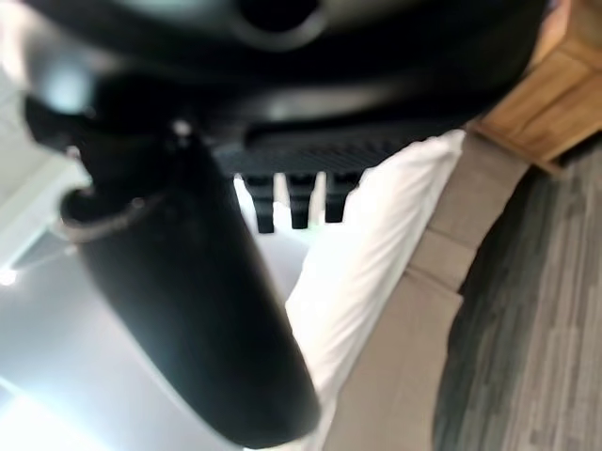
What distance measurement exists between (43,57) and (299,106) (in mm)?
44

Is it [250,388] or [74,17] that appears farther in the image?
[250,388]

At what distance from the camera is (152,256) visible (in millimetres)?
61

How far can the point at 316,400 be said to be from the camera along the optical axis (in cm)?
10.8

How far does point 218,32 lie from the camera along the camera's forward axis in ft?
0.15

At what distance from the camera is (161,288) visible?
6.3cm

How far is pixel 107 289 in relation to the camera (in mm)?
61

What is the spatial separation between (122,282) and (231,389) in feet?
0.14

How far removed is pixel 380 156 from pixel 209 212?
4.4 centimetres

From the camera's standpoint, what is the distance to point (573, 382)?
728 mm

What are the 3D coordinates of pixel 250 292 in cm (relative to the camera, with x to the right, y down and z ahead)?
(-1.3, 1.5, 7.3)

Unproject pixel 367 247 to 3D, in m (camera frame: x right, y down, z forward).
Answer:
(0.216, 0.044, 0.906)

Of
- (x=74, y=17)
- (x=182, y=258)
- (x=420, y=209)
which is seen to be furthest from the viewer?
(x=420, y=209)

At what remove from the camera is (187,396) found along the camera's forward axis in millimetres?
74

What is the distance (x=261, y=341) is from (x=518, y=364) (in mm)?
1092

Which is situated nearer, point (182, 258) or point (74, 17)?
point (74, 17)

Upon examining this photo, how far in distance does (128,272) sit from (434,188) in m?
0.99

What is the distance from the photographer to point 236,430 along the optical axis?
0.282ft

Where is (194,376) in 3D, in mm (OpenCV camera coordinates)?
(-27, 37, 73)

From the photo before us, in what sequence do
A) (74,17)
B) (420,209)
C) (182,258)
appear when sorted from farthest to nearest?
1. (420,209)
2. (182,258)
3. (74,17)

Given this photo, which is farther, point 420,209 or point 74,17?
point 420,209

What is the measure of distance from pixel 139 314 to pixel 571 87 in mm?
1289

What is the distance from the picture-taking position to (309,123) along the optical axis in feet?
0.19
